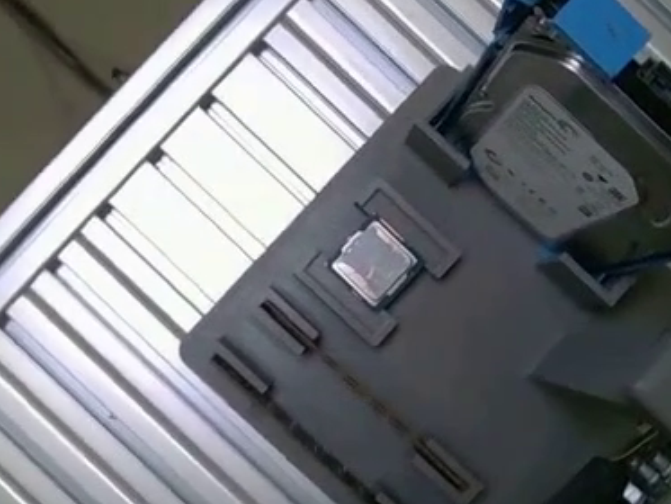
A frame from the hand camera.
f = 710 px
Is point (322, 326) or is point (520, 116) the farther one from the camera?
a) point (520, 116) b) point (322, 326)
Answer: b)
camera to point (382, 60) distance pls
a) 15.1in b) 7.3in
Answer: a)
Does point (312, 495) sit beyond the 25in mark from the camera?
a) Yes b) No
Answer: b)
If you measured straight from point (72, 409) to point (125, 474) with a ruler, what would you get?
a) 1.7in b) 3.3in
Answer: a)
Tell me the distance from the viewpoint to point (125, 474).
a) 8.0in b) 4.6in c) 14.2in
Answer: c)
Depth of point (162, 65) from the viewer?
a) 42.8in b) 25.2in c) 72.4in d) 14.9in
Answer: d)
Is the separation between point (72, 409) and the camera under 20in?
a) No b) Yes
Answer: b)
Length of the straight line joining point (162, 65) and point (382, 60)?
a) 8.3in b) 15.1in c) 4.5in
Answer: c)
